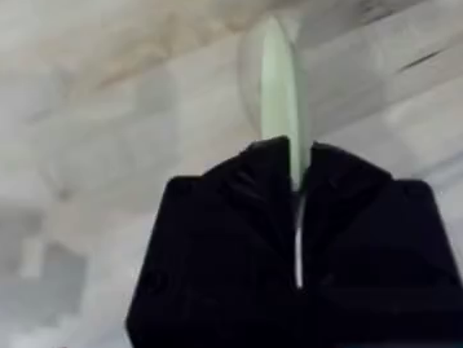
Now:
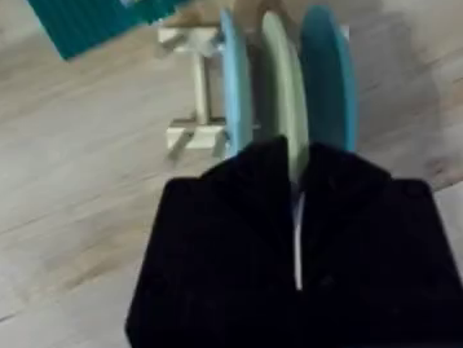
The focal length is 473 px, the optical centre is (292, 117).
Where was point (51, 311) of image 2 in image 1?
[81, 106]
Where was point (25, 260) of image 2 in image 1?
[67, 63]
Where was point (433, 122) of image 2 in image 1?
out of view
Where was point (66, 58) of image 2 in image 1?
out of view
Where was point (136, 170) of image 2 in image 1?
out of view
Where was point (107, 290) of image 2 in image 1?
[126, 91]
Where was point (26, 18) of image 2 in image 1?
out of view
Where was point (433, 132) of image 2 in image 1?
out of view
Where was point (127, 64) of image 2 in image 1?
out of view
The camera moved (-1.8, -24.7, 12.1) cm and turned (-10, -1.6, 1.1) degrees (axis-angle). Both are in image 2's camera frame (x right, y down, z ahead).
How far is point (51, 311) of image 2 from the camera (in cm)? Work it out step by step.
Same point in image 1: (81, 106)
Lens distortion: small
Without the rotation = (81, 106) rotated by (10, 1.6, -1.1) degrees = (92, 27)
Parallax in y = 27 - 311 = -284 px
Pixels from centre = 27 - 117 = -90 px
Depth = (focal length * move down - pixels from centre * move ahead) / parallax = (473 * (-24.7) - (-90) * 12.1) / (-284) = (-11683.1 - (-1089)) / (-284) = -10594.1 / (-284) = 37.3 cm
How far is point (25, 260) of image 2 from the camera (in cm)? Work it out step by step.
Same point in image 1: (67, 63)
Lens distortion: small
Without the rotation = (67, 63) rotated by (10, 1.6, -1.1) degrees = (74, -18)
Parallax in y = -18 - 260 = -278 px
Pixels from centre = -18 - 117 = -135 px
Depth = (focal length * move down - pixels from centre * move ahead) / parallax = (473 * (-24.7) - (-135) * 12.1) / (-278) = (-11683.1 - (-1633.5)) / (-278) = -10049.6 / (-278) = 36.1 cm
